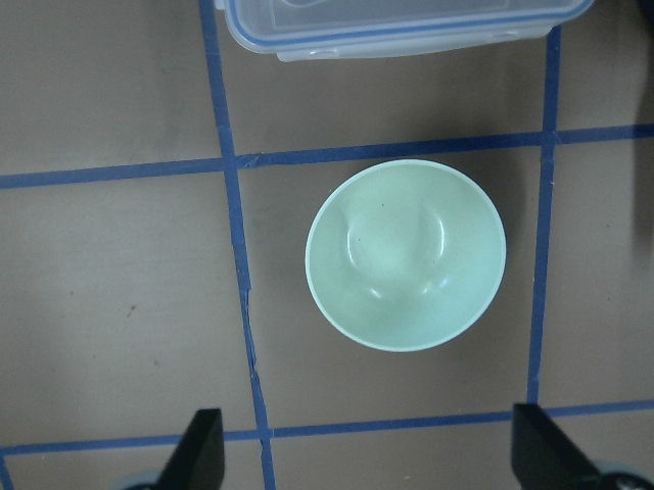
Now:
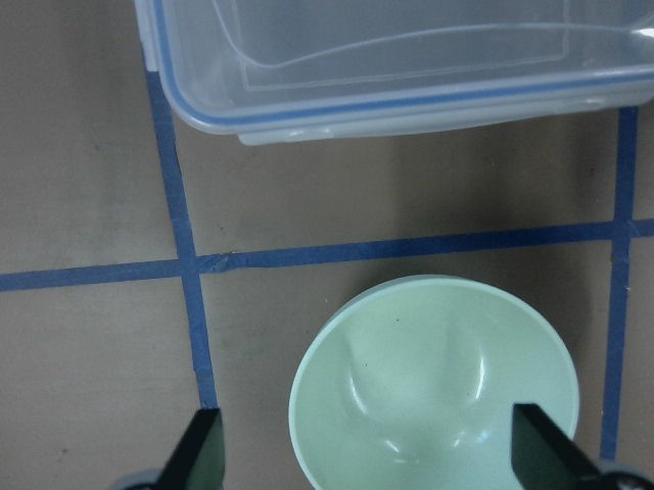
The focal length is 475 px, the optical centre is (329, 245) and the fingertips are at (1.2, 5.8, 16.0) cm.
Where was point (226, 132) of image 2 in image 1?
[268, 51]
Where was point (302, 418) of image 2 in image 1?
[314, 264]
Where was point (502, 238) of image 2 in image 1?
[460, 143]
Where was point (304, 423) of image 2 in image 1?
[315, 268]
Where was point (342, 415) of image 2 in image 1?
[342, 270]
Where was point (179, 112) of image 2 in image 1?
[236, 36]
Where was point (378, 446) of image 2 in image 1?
[366, 294]
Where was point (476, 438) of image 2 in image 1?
[438, 288]
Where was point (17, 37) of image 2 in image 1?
out of view
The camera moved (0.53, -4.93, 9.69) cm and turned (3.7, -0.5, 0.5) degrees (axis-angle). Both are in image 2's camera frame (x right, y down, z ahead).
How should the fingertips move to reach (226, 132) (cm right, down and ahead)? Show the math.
Same point in image 1: (268, 51)
Lens distortion: small
Corrected for the turn = (268, 51) rotated by (-3.7, 0.5, -0.5) degrees = (272, 87)
Parallax in x = 272 - 226 = 46 px
Pixels from centre = 272 - 329 = -57 px
Depth = (focal length * move right - pixels from centre * move ahead) / parallax = (475 * 0.53 - (-57) * 9.69) / 46 = (251.75 - (-552.33)) / 46 = 804.08 / 46 = 17.5 cm
Right of the camera = (x - centre x) * depth / focal length = (226 - 329) * 17.5 / 475 = -3.8 cm
Down from the camera = (y - centre y) * depth / focal length = (132 - 245) * 17.5 / 475 = -4.2 cm
From the fingertips = (right, down, depth) - fingertips = (-3.8, -4.2, 17.5) - (1.2, 5.8, 16.0) = (-5.0, -10.0, 1.5) cm
If I closed now, would that point be between the fingertips? no
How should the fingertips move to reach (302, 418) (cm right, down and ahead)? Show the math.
Same point in image 1: (314, 264)
Lens distortion: small
Corrected for the turn = (314, 264) rotated by (-3.7, 0.5, -0.5) degrees = (318, 295)
Parallax in y = 295 - 418 = -123 px
Pixels from centre = 295 - 245 = 50 px
Depth = (focal length * move down - pixels from centre * move ahead) / parallax = (475 * (-4.93) - 50 * 9.69) / (-123) = (-2341.75 - 484.5) / (-123) = -2826.25 / (-123) = 23.0 cm
Right of the camera = (x - centre x) * depth / focal length = (302 - 329) * 23.0 / 475 = -1.3 cm
Down from the camera = (y - centre y) * depth / focal length = (418 - 245) * 23.0 / 475 = 8.4 cm
From the fingertips = (right, down, depth) - fingertips = (-1.3, 8.4, 23.0) - (1.2, 5.8, 16.0) = (-2.5, 2.6, 7.0) cm
If I closed now, would that point be between the fingertips? no
